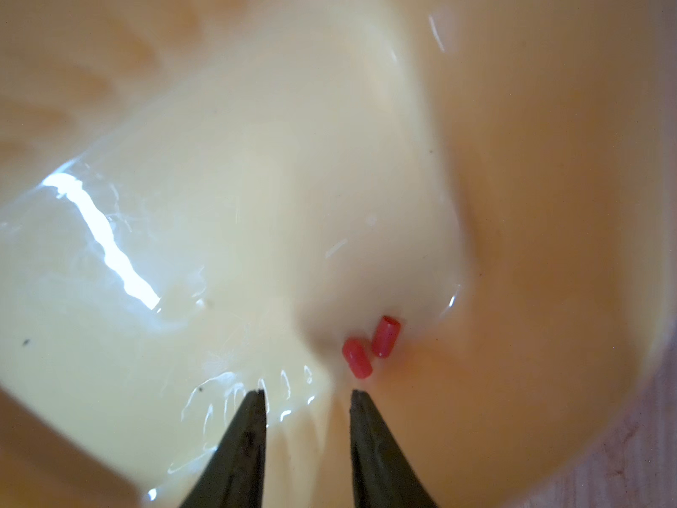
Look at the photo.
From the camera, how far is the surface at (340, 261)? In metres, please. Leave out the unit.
0.120
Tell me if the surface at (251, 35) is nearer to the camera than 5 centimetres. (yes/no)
No
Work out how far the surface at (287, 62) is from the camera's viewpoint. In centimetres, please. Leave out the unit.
9.3
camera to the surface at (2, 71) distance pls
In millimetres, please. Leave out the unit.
73
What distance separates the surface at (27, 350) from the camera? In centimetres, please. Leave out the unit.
10.0
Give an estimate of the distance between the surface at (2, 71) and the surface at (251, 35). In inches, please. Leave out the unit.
2.9
